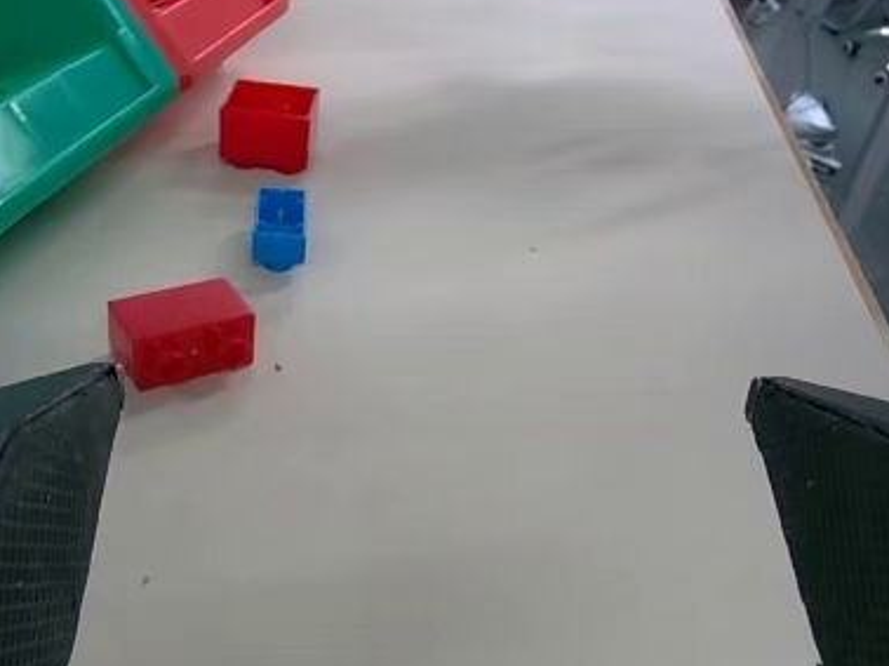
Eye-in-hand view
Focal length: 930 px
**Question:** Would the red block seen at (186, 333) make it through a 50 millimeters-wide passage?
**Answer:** Yes.

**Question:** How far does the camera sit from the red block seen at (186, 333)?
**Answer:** Approximately 224 millimeters.

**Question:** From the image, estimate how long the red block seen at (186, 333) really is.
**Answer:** Approximately 36 millimeters.

